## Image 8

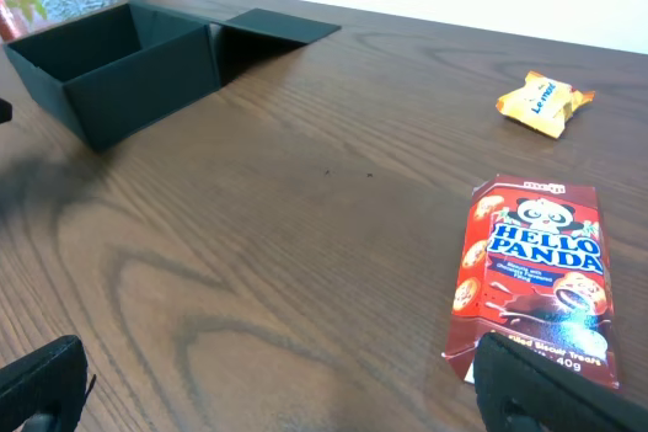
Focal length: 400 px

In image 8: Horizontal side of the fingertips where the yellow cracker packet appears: right
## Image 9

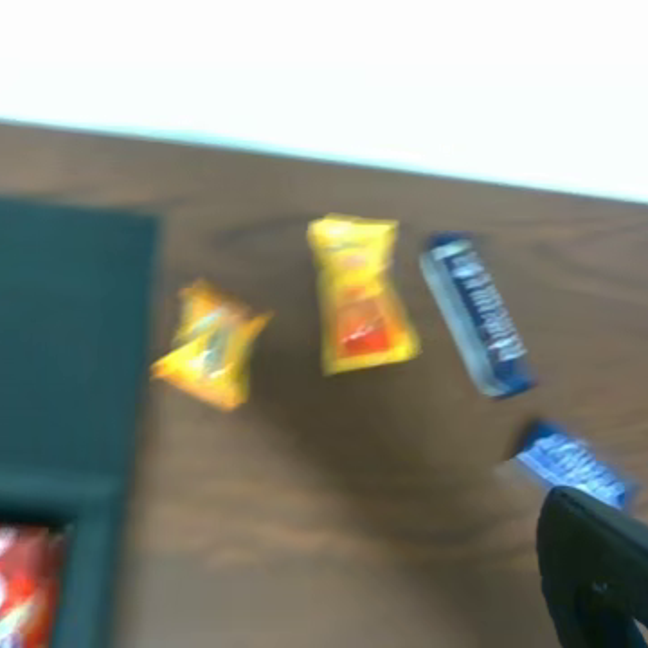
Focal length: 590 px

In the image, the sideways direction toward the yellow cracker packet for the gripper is left.
